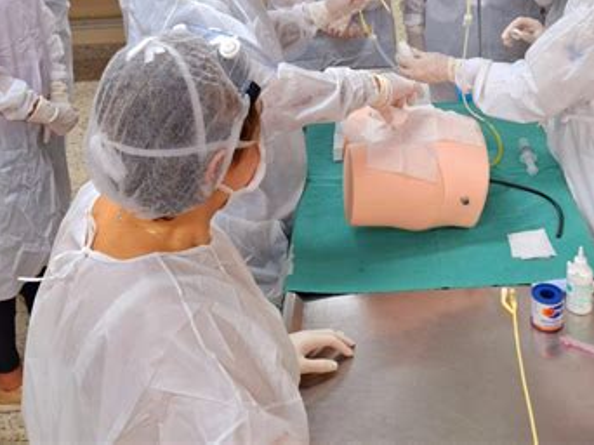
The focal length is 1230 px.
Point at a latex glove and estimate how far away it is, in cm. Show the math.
Location: (316, 345)
Endpoints: (297, 352), (353, 345)
Size in pixels = sqrt((353 - 297)^2 + (352 - 345)^2) = 56 px
Actual size: about 10.8 cm
Depth = focal length * actual size / size in pixels = 1230 * 10.8 / 56 = 237.2 cm
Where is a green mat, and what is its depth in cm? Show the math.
Location: (436, 247)
Endpoints: (294, 244), (582, 219)
Size in pixels = sqrt((582 - 294)^2 + (244 - 219)^2) = 289 px
Actual size: about 63.1 cm
Depth = focal length * actual size / size in pixels = 1230 * 63.1 / 289 = 268.6 cm
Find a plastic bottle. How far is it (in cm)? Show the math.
Location: (579, 285)
Endpoints: (579, 313), (580, 247)
Size in pixels = sqrt((580 - 579)^2 + (313 - 247)^2) = 66 px
Actual size: about 13.1 cm
Depth = focal length * actual size / size in pixels = 1230 * 13.1 / 66 = 244.1 cm
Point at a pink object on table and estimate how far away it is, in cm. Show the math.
Location: (414, 169)
Endpoints: (344, 166), (488, 174)
Size in pixels = sqrt((488 - 344)^2 + (174 - 166)^2) = 144 px
Actual size: about 31.7 cm
Depth = focal length * actual size / size in pixels = 1230 * 31.7 / 144 = 270.8 cm
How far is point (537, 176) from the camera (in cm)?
289.5
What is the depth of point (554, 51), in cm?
263.9
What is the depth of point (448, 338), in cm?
241.8
